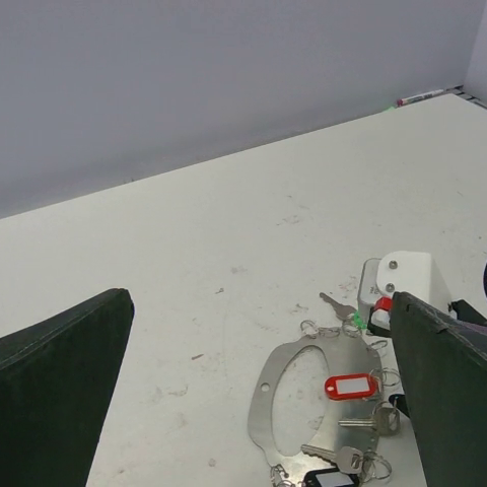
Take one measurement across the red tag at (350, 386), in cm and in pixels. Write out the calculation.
Physical span: about 5.1 cm
Edges: (324, 389), (377, 384)
Span in pixels = sqrt((377 - 324)^2 + (389 - 384)^2) = 53 px
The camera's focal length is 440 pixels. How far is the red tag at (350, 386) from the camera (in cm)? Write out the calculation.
Distance from the camera = focal length * physical span / span in pixels = 440 * 5.1 / 53 = 42.3 cm
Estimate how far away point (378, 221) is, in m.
0.614
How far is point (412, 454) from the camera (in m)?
0.376
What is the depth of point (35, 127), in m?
0.625
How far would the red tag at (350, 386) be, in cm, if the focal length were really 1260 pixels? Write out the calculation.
Distance from the camera = focal length * physical span / span in pixels = 1260 * 5.1 / 53 = 121.2 cm
